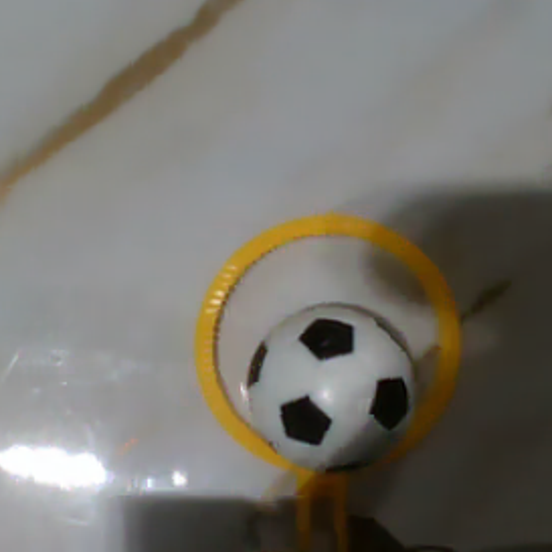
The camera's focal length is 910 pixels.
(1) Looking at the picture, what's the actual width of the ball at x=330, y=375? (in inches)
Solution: That'd be about 1.6 in.
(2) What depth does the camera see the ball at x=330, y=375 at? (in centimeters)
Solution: That's 21.3 cm.
